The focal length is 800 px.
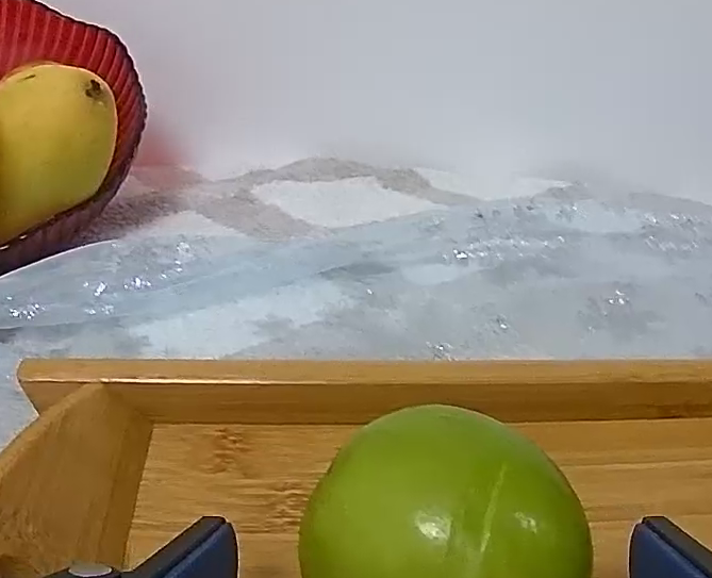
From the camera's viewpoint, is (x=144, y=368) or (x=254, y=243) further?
(x=254, y=243)

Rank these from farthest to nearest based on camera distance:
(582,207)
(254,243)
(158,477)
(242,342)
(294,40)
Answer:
1. (294,40)
2. (582,207)
3. (254,243)
4. (242,342)
5. (158,477)

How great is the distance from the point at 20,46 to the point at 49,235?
16.9 centimetres

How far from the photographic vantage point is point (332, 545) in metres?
0.145

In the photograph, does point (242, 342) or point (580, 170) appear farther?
point (580, 170)

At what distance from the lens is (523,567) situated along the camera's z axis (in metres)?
0.136

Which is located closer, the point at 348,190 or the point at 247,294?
the point at 247,294

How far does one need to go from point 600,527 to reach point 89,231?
1.046 ft

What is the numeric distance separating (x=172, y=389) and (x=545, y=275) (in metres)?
0.205

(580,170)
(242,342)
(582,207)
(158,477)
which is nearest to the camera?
(158,477)

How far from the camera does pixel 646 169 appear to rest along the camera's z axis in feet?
1.893

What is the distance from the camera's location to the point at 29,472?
0.608ft

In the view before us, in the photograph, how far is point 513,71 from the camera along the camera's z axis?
1.780ft

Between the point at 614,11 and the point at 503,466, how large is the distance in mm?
468

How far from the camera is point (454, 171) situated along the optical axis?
1.886ft

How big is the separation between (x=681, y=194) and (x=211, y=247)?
398 millimetres

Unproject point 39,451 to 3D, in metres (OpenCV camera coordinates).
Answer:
(-0.083, 0.041, 0.193)

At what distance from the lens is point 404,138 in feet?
1.853

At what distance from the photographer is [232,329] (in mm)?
313

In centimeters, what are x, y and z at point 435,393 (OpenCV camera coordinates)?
(2.4, 3.2, 24.1)

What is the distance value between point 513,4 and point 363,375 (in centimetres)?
37.2

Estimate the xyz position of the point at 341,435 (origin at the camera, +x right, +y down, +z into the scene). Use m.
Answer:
(-0.005, 0.044, 0.240)

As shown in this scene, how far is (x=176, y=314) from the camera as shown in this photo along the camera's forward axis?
12.67 inches
